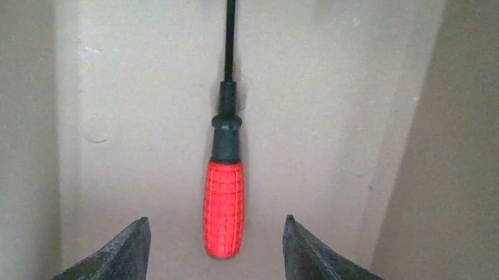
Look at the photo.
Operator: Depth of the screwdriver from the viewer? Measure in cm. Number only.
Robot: 21.6
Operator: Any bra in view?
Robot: nope
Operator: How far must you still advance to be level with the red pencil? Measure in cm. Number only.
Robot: red pencil not visible
